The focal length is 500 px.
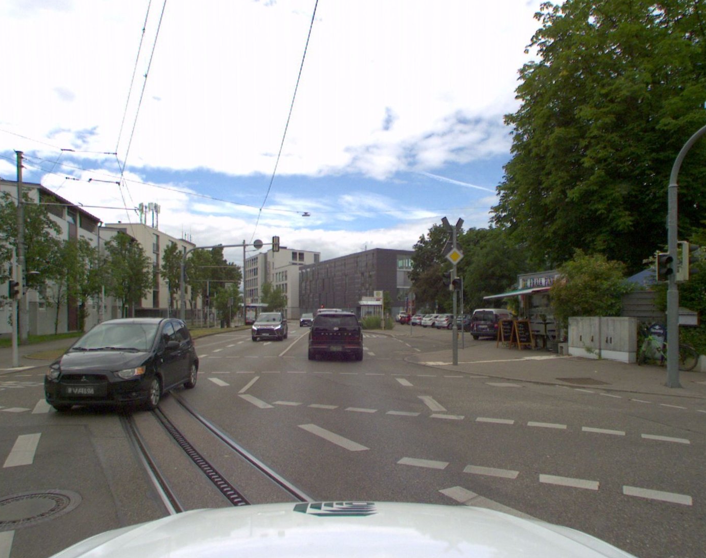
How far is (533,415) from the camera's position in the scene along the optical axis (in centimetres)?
760

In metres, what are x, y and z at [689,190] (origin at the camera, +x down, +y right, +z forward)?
(-3.28, 12.87, 20.08)

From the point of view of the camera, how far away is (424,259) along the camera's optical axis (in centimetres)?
6384

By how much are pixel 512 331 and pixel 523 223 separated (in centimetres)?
821

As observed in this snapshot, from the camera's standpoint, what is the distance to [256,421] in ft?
23.4

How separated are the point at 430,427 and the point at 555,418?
2027 millimetres

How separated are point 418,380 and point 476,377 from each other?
185cm

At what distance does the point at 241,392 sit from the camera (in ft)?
32.1

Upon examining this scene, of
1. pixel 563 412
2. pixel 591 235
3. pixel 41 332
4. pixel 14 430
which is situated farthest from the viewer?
pixel 41 332

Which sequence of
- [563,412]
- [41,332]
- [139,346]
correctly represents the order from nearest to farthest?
1. [563,412]
2. [139,346]
3. [41,332]

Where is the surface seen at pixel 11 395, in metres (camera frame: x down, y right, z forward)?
(2.36, -7.04, 9.71)

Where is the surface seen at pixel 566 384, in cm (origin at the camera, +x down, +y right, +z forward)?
(252, 512, 1211)

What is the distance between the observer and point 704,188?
2013 cm

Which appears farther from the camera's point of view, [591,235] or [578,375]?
[591,235]

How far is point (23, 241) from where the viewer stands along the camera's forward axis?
1100 inches

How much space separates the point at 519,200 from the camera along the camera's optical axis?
25.7 meters

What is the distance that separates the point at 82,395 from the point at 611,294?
1691cm

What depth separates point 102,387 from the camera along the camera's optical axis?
25.0 feet

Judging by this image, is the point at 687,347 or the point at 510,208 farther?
the point at 510,208

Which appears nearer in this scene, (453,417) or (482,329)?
(453,417)

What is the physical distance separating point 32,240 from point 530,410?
30.9 m

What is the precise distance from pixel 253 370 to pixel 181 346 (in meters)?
4.46

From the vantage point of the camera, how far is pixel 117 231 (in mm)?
55353
